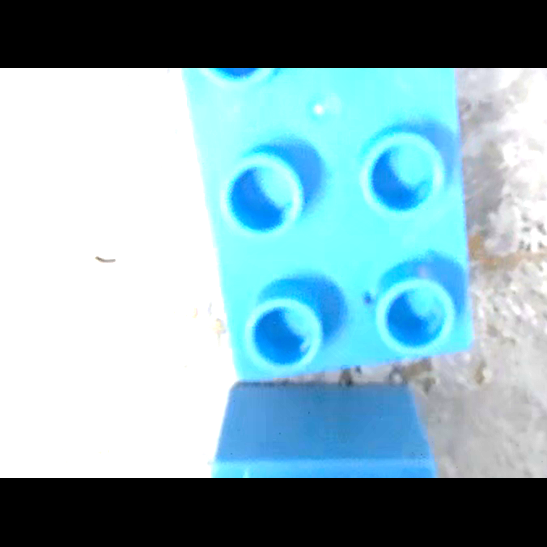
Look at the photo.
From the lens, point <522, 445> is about 10 cm away.
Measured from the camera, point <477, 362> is 9 cm away.
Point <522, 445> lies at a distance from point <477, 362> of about 2 cm.
